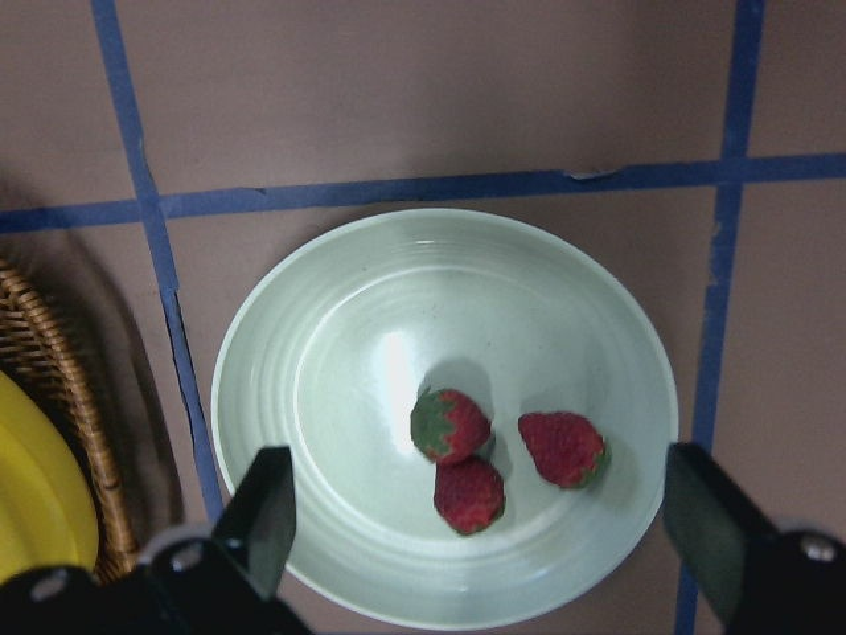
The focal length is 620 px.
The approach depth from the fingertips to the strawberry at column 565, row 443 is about 9 centimeters.
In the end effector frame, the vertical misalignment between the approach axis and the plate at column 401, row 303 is 2 centimeters up.
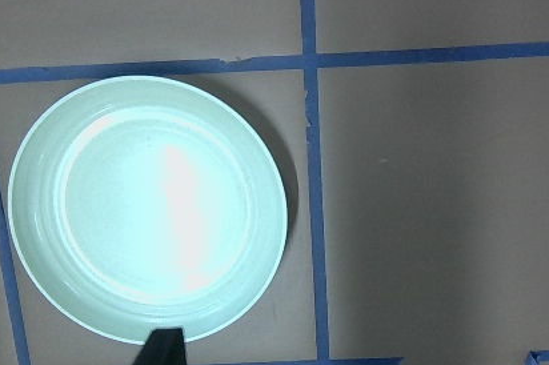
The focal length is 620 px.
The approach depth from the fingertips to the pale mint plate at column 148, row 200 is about 29 centimeters.
